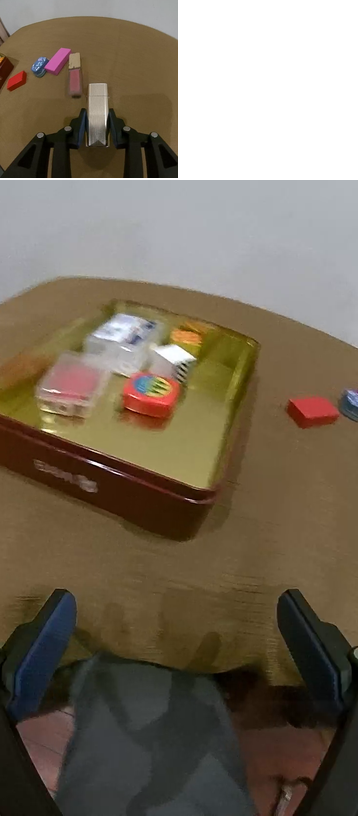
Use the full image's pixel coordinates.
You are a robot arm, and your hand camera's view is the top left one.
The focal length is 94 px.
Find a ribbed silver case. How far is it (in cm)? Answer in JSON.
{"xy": [97, 111], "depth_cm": 10.8}
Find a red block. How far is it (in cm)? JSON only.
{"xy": [17, 80], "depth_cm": 15.5}
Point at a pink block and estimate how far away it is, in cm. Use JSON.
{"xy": [57, 60], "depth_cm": 16.5}
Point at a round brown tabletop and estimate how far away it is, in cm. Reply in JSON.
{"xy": [128, 57], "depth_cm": 17.8}
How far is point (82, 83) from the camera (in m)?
0.149
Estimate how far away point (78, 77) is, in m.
0.133
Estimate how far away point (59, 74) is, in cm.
16.8
